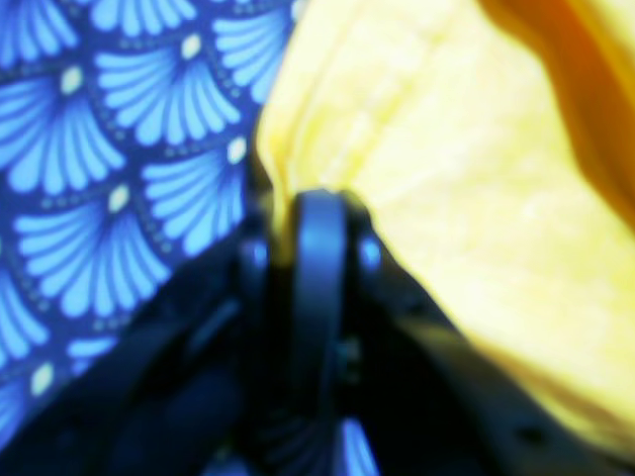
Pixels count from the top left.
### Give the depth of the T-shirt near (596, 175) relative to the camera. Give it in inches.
5.3 inches

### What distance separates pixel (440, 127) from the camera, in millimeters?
131 millimeters

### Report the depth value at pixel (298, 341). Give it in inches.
3.9 inches

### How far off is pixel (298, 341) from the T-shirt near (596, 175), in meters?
0.085 meters

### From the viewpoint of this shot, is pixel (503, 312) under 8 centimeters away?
Nope

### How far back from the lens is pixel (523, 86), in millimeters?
137 millimeters

